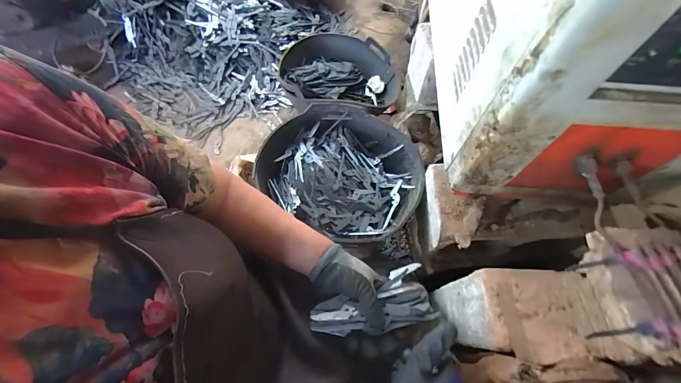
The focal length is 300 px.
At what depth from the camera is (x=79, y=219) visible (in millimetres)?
188

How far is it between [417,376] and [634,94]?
43.9 cm

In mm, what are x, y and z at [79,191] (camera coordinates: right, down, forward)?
(-167, 0, 188)

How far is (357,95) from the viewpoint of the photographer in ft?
3.870

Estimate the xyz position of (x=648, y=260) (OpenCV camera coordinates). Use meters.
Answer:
(0.415, 0.094, 0.398)

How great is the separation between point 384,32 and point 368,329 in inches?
64.66

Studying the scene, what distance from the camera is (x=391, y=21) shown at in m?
1.687

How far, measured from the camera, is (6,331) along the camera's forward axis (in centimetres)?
15.8

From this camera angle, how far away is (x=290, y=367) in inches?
16.29

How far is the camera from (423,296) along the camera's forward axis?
429 millimetres

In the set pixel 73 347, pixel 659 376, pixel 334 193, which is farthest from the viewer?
pixel 334 193

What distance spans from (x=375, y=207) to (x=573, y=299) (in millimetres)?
438

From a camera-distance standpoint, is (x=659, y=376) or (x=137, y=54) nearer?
(x=659, y=376)

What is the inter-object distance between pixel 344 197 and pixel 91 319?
61.0cm

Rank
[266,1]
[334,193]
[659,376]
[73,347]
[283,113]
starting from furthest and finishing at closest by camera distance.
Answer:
[266,1] > [283,113] > [334,193] > [659,376] > [73,347]

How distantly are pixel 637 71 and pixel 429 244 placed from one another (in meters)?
0.465

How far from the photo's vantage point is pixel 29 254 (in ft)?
0.552

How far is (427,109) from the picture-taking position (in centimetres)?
109.4

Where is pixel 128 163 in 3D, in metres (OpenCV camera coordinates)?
(-0.166, -0.022, 0.231)

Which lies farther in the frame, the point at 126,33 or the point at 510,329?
the point at 126,33

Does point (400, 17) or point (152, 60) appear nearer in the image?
point (152, 60)

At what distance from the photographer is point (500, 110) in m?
0.424

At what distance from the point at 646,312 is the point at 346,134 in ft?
2.365
